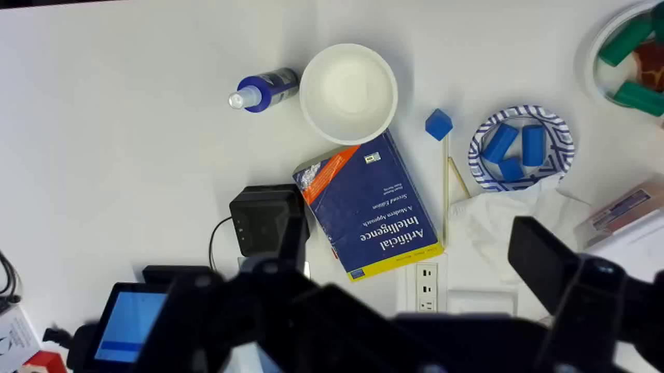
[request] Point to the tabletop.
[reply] (156, 145)
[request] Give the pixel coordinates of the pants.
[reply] not in view
